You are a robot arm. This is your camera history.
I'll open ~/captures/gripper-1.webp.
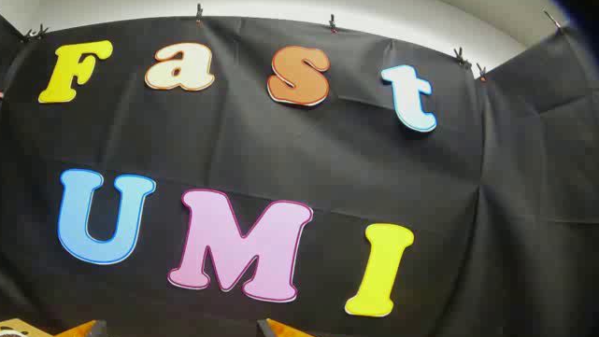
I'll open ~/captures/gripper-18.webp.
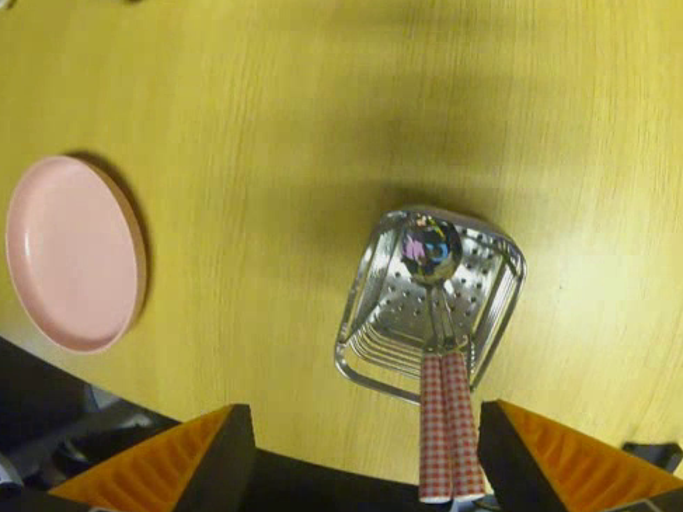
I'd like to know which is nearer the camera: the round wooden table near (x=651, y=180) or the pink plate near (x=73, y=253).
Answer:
It looks like the round wooden table is nearer.
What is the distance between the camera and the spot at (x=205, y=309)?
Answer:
I'd say 37.2 cm.
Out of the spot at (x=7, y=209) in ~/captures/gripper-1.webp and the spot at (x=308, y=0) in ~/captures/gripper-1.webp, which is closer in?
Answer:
The spot at (x=7, y=209) in ~/captures/gripper-1.webp, it seems.
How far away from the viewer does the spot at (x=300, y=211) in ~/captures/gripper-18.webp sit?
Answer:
Maybe 33.1 cm.
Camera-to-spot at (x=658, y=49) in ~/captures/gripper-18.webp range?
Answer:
22.5 cm, roughly.
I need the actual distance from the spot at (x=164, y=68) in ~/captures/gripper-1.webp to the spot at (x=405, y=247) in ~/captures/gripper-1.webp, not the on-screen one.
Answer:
That's roughly 100.7 cm.
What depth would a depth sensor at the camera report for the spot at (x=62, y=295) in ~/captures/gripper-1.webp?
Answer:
Estimated at 68.4 cm.
